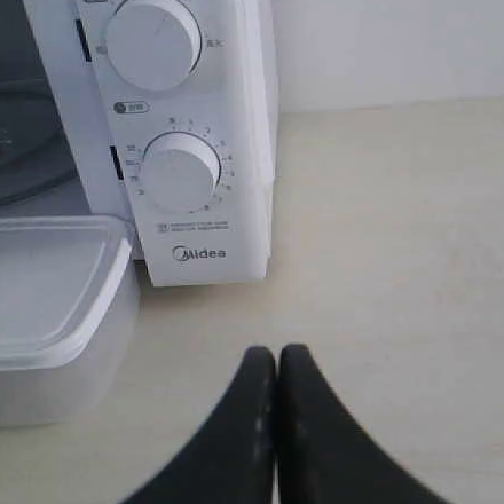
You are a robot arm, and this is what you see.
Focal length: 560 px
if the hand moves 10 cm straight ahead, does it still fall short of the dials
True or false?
True.
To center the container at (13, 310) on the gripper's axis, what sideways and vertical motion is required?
14.4 cm to the left, 7.7 cm down.
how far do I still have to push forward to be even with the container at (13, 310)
17.8 cm.
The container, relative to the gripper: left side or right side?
Left.
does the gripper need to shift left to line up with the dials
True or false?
True.
